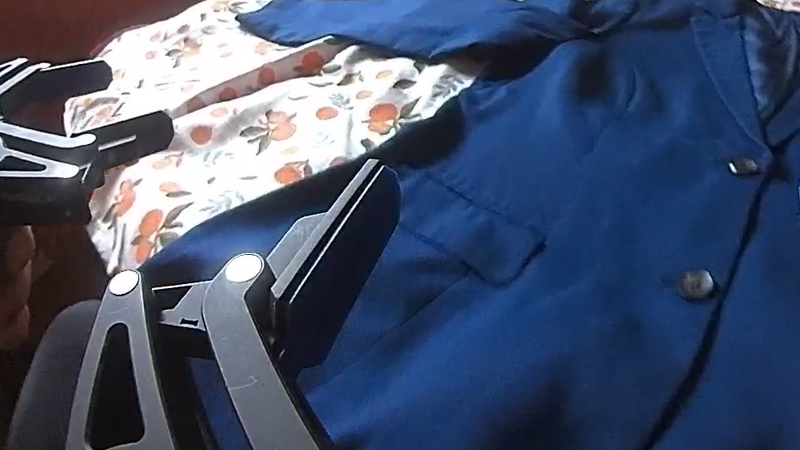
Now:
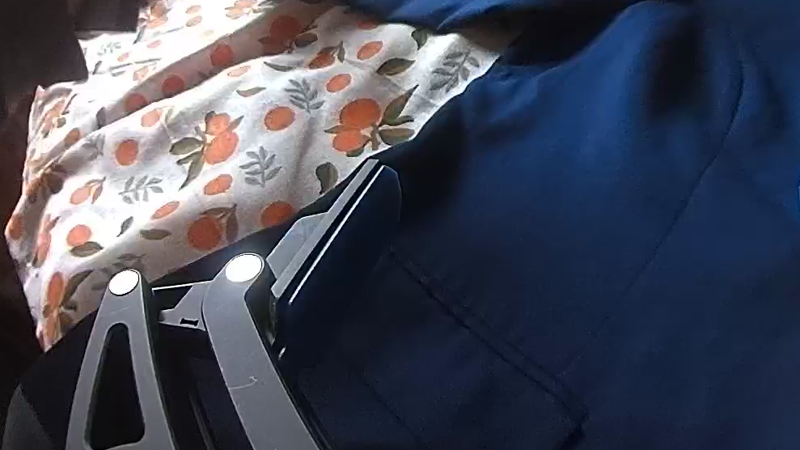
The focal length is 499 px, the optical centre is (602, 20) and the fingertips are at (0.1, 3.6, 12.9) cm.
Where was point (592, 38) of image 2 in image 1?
[539, 62]
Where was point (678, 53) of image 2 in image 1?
[592, 70]
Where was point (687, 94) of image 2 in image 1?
[599, 92]
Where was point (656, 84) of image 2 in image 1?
[578, 87]
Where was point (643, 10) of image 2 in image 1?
[571, 45]
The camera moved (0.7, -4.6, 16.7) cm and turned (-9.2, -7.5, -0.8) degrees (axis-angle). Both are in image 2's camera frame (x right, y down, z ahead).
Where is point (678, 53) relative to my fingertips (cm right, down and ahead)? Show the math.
In image 1: (592, 70)
Lens distortion: small
Without the rotation = (592, 70) rotated by (9.2, 7.5, 0.8) degrees = (657, -10)
Parallax in y = -10 − 53 = -63 px
Pixels from centre = -10 − 20 = -30 px
Depth = (focal length × move down − pixels from centre × move ahead) ÷ parallax = (499 × (-4.6) − (-30) × 16.7) ÷ (-63) = (-2295.4 − (-501)) ÷ (-63) = -1794.4 ÷ (-63) = 28.5 cm
Right of the camera = (x − centre x) × depth ÷ focal length = (678 − 602) × 28.5 ÷ 499 = 4.3 cm
Down from the camera = (y − centre y) × depth ÷ focal length = (53 − 20) × 28.5 ÷ 499 = 1.9 cm
From the fingertips = (right, down, depth) − fingertips = (4.3, 1.9, 28.5) − (0.1, 3.6, 12.9) = (4.2, -1.7, 15.6) cm
Between the fingers? no
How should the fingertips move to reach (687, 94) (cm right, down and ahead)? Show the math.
In image 1: (599, 92)
Lens distortion: small
Without the rotation = (599, 92) rotated by (9.2, 7.5, 0.8) degrees = (664, 12)
Parallax in y = 12 − 94 = -82 px
Pixels from centre = 12 − 20 = -8 px
Depth = (focal length × move down − pixels from centre × move ahead) ÷ parallax = (499 × (-4.6) − (-8) × 16.7) ÷ (-82) = (-2295.4 − (-133.6)) ÷ (-82) = -2161.8 ÷ (-82) = 26.4 cm
Right of the camera = (x − centre x) × depth ÷ focal length = (687 − 602) × 26.4 ÷ 499 = 4.5 cm
Down from the camera = (y − centre y) × depth ÷ focal length = (94 − 20) × 26.4 ÷ 499 = 3.9 cm
From the fingertips = (right, down, depth) − fingertips = (4.5, 3.9, 26.4) − (0.1, 3.6, 12.9) = (4.4, 0.3, 13.5) cm
Between the fingers? no
